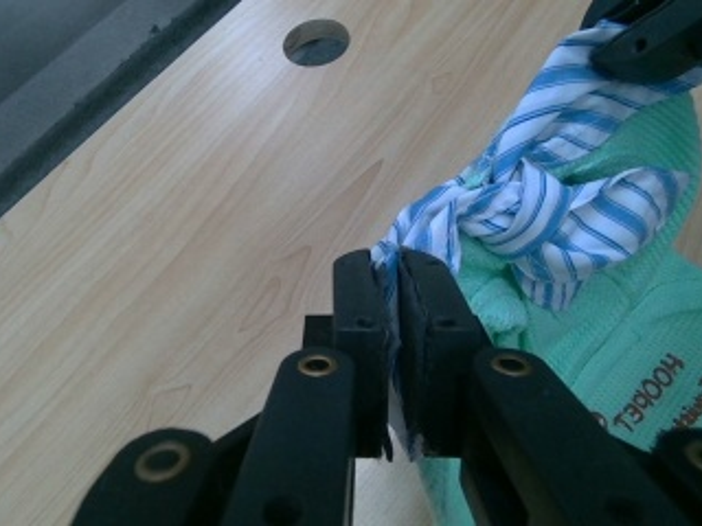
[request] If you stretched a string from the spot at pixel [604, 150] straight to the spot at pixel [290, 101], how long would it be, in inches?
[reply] Best guess: 9.5 inches.
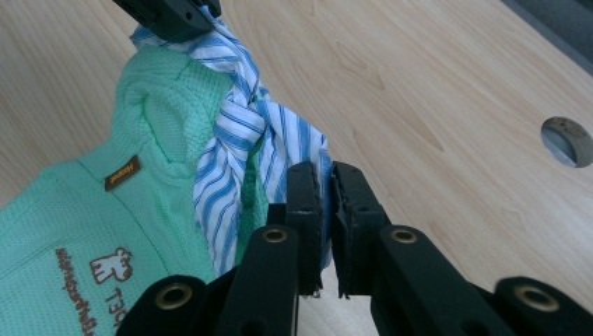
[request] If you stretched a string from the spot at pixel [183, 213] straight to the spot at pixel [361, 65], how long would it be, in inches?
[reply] Best guess: 7.6 inches.
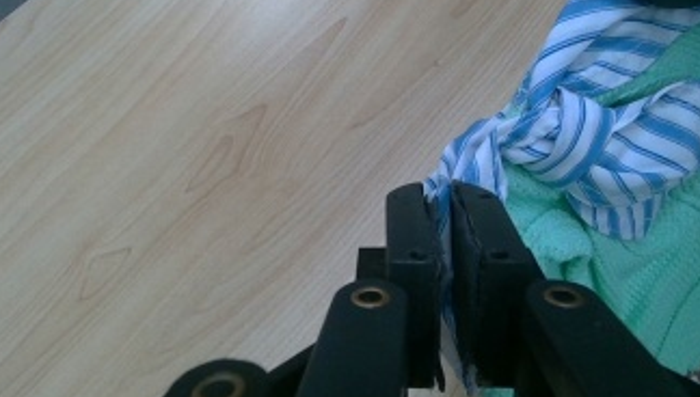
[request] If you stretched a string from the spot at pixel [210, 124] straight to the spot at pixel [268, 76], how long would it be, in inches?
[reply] Best guess: 1.6 inches.
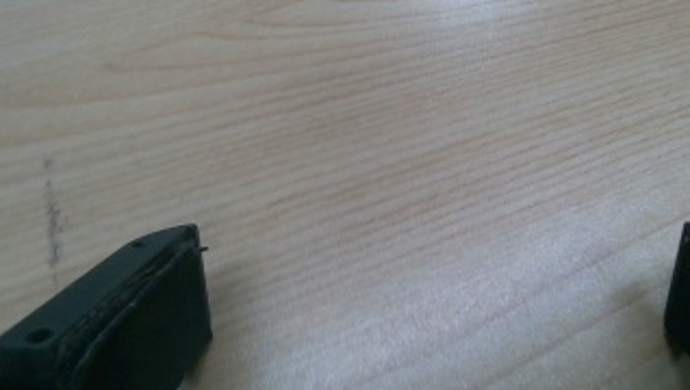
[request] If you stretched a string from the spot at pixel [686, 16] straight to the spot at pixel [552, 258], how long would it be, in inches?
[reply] Best guess: 3.5 inches.
